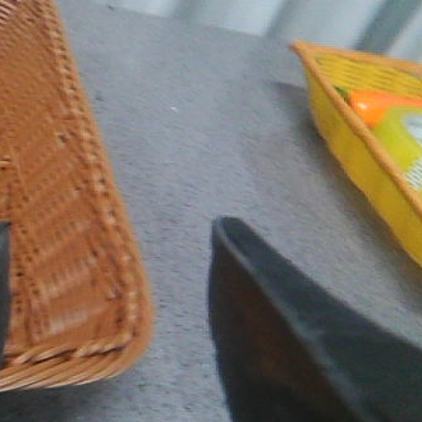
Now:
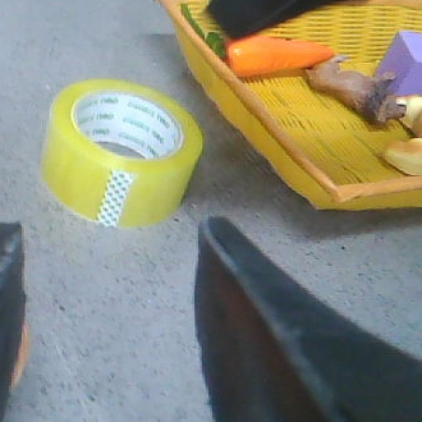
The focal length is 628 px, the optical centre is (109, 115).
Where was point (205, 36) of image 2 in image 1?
[338, 91]
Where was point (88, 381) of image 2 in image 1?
[186, 391]
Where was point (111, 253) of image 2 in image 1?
hidden
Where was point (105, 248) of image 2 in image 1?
hidden
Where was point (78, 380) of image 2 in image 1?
[176, 386]
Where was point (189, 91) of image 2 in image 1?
[312, 142]
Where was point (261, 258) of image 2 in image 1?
on the gripper
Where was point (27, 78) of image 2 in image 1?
[155, 97]
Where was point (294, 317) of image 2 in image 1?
on the gripper
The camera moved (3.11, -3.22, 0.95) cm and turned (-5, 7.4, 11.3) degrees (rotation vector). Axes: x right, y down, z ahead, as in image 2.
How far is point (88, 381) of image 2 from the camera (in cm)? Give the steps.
Same point in image 1: (186, 391)
Lens distortion: small
With the camera's turn undone = (186, 391) rotated by (5, -7.4, -11.3) degrees = (149, 314)
Shift in y = 314 - 381 = -67 px
Pixels from centre = 314 - 115 = 199 px
Depth = (focal length × move down - pixels from centre × move ahead) / shift = (628 × (-3.22) - 199 × 0.95) / (-67) = (-2022.16 - 189.05) / (-67) = -2211.21 / (-67) = 33.0 cm
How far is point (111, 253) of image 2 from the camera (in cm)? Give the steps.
Same point in image 1: hidden, so can't triangulate
Estimated depth ≈ 40.1 cm
